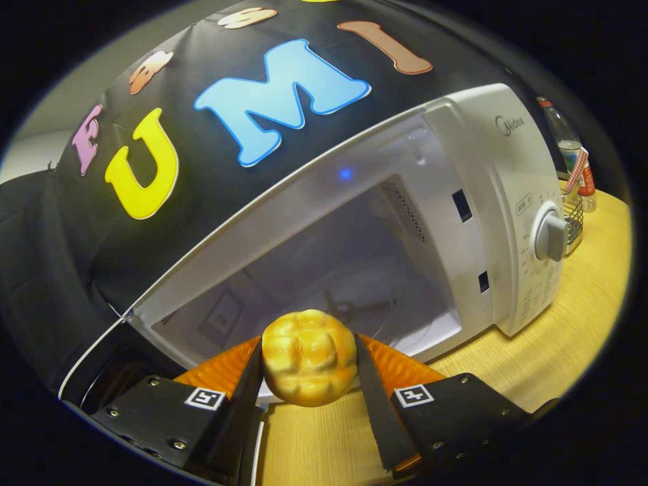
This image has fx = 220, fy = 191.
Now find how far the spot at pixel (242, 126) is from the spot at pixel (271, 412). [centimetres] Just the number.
61.4
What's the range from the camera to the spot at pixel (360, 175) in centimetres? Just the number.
11.4
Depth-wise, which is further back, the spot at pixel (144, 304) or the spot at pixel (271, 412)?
spot at pixel (271, 412)
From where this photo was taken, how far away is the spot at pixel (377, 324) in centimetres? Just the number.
24.3
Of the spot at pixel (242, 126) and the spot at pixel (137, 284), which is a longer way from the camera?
spot at pixel (137, 284)
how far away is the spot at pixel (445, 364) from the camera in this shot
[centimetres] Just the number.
16.9
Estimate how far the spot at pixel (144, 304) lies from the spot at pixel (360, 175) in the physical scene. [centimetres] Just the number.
20.4
